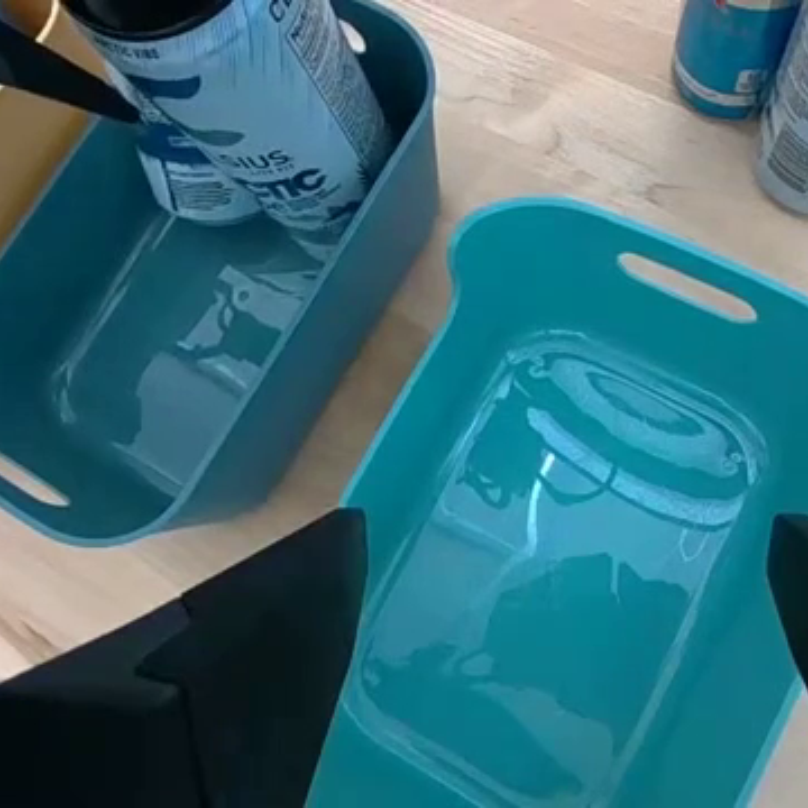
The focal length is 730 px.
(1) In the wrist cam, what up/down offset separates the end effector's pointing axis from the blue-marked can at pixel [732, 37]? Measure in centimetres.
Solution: 9.0 up
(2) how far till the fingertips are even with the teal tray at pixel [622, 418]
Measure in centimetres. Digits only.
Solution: 16.9
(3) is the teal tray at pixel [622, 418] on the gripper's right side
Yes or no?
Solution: Yes.
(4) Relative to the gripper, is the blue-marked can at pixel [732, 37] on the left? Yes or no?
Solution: No.
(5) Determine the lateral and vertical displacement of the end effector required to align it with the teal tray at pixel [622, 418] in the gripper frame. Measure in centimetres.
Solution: 3.6 right / 4.7 down
